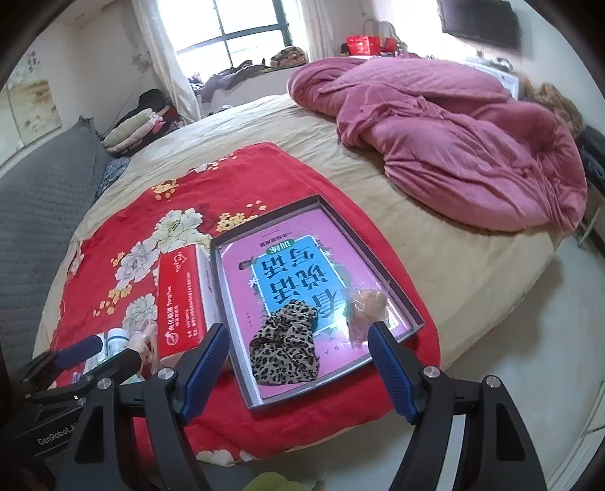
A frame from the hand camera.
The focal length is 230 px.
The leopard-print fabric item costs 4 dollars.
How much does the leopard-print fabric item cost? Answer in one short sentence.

It costs 4 dollars.

From the tray at pixel column 407, row 304, how far is the scrunchie at pixel column 286, row 346 in centimeters? Number only.

15.7

what is distance of the surface at column 364, row 377 to the camera
Measure in centimeters. Number only.

24.3

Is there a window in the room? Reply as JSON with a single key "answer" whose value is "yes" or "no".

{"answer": "yes"}

Would the surface at column 231, row 85 be more than 400 centimeters from the camera in this shot?

No

Which lies at a shorter distance from the camera: the surface at column 225, row 263 or the tray at pixel column 407, row 304?

tray at pixel column 407, row 304

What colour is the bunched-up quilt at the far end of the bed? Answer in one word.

Pink

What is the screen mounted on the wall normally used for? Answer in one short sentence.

It is normally used for watching programmes and videos.

